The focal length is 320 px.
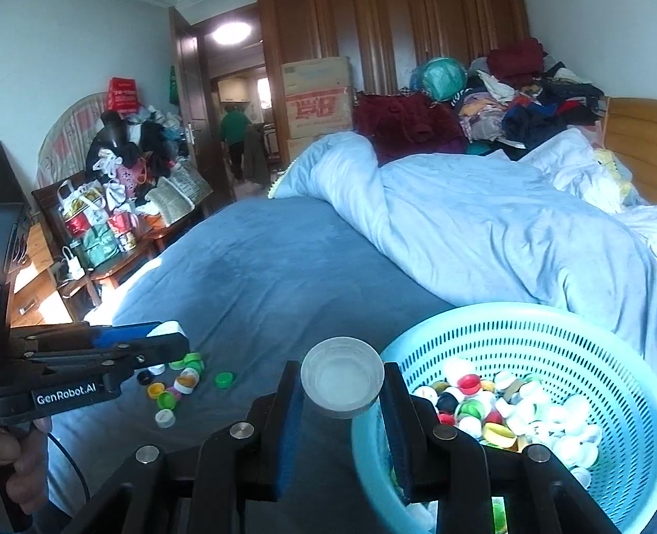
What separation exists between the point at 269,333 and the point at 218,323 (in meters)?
0.12

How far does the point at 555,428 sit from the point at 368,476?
25.7cm

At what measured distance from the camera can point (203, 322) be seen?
2.018 ft

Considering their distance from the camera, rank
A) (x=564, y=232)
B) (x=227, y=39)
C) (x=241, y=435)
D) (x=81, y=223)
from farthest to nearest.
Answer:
(x=227, y=39)
(x=81, y=223)
(x=564, y=232)
(x=241, y=435)

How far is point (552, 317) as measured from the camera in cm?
34.2

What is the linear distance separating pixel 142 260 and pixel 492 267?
162.0 centimetres

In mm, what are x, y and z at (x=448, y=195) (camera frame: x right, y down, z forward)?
(381, -234, 945)

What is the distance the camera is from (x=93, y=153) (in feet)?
4.72

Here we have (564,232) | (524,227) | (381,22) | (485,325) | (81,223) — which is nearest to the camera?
(485,325)

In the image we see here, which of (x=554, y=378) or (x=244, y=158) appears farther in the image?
(x=244, y=158)

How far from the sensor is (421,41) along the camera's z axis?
66.33 inches

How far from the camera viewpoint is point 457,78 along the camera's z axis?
151.6 centimetres

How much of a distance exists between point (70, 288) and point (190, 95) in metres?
1.74

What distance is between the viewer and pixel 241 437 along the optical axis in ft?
0.24

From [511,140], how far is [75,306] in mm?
2288

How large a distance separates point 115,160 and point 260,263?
1.37 m

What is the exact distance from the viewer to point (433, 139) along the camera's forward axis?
5.020ft

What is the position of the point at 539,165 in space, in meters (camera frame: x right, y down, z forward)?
(0.908, -0.457, 1.103)

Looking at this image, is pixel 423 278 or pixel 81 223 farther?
pixel 81 223

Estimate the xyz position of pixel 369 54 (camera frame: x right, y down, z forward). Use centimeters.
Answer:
(26.7, -146.1, 180.7)

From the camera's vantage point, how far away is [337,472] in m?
0.31

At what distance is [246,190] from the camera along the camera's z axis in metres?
3.92

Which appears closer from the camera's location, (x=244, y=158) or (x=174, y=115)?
(x=174, y=115)
